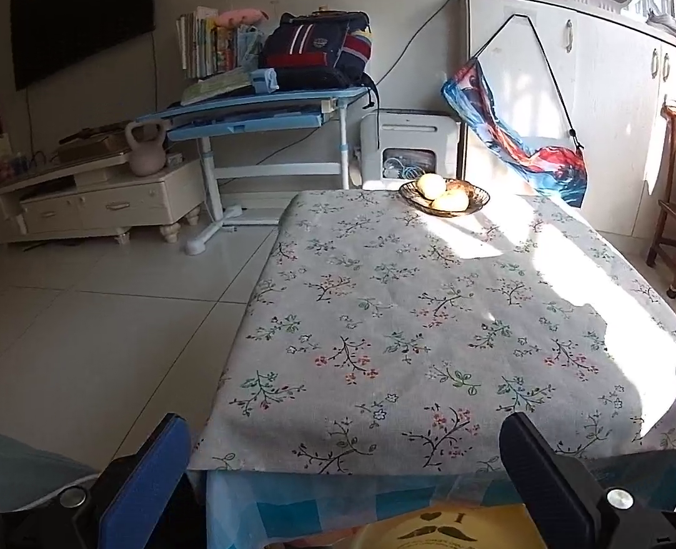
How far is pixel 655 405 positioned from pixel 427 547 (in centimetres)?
35.9

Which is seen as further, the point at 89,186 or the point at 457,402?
the point at 89,186

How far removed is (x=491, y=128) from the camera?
1.19m

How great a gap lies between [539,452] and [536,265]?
17.06 inches

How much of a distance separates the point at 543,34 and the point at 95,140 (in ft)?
6.20

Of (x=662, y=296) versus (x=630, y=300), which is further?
(x=662, y=296)

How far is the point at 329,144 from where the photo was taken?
5.037 ft

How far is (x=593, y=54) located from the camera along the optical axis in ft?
3.23

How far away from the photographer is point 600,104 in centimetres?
107.5

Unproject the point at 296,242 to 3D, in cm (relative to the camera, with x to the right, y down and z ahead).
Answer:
(-5.7, -4.4, 52.7)

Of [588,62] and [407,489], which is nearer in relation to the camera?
[407,489]

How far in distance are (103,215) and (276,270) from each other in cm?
151.4

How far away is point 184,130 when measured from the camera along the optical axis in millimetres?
1207

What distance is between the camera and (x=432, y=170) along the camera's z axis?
1381 millimetres

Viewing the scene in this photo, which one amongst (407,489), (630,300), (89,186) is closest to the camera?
(407,489)

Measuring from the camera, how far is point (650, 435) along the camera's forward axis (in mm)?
234

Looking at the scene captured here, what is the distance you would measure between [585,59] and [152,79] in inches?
73.15

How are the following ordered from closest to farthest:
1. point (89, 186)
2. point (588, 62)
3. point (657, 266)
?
point (588, 62) → point (657, 266) → point (89, 186)

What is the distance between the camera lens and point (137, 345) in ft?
3.34

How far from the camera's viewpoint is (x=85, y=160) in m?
1.49

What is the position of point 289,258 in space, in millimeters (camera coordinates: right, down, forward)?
(-61, -20, 486)

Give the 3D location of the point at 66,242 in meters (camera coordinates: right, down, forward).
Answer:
(-1.490, -0.214, 1.740)

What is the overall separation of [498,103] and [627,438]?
123.1 cm
